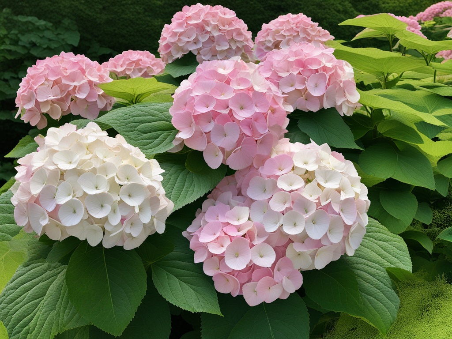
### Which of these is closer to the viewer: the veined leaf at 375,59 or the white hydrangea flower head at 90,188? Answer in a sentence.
In this photo, of the veined leaf at 375,59 and the white hydrangea flower head at 90,188, the one closer to the camera is the white hydrangea flower head.

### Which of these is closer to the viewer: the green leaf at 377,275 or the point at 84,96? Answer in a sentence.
In this photo, of the green leaf at 377,275 and the point at 84,96, the one closer to the camera is the green leaf at 377,275.

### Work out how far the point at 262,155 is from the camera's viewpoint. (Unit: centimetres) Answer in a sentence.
The camera sees the point at 262,155 at a depth of 75.4 cm.

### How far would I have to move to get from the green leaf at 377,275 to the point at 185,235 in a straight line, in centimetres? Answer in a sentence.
The 3D distance between the green leaf at 377,275 and the point at 185,235 comes to 22.4 cm.

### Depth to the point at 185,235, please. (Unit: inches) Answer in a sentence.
The point at 185,235 has a depth from the camera of 29.1 in.

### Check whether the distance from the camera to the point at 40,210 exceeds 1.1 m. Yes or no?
No

